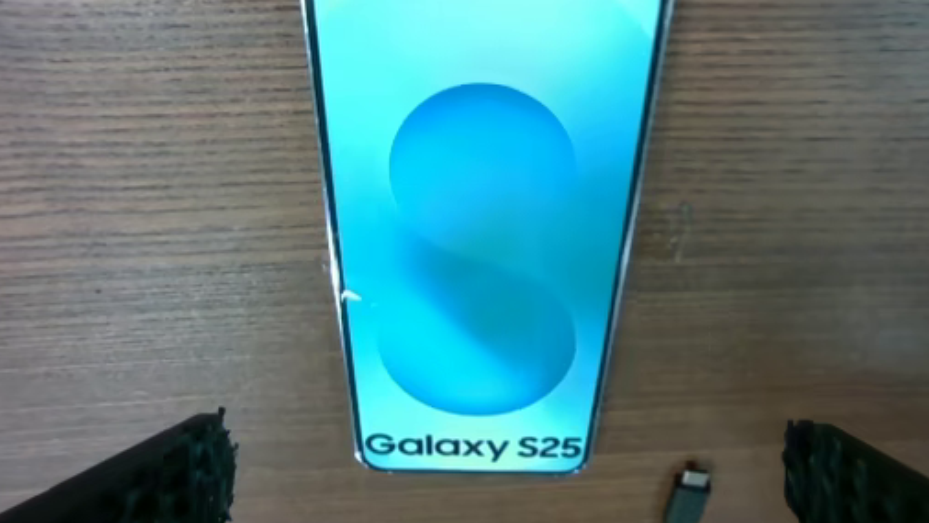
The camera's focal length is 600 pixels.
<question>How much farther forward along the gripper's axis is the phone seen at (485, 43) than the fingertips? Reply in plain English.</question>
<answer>The gripper's remaining advance to be level with the phone seen at (485, 43) is 5.3 centimeters.</answer>
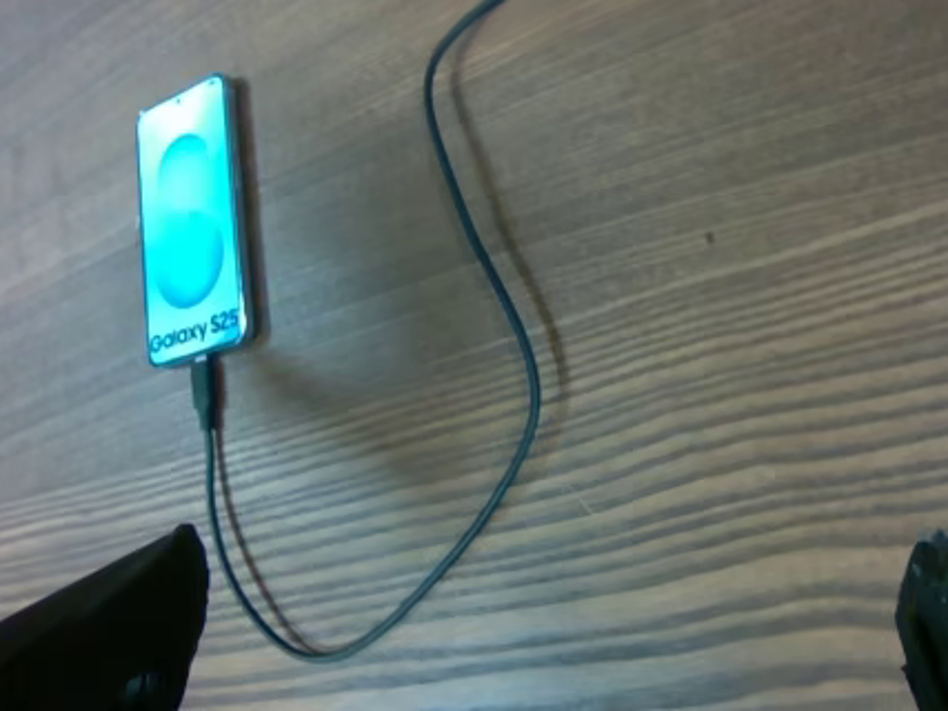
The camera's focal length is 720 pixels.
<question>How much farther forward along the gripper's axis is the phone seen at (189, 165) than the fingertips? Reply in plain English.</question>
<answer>The gripper's remaining advance to be level with the phone seen at (189, 165) is 30.1 centimeters.</answer>
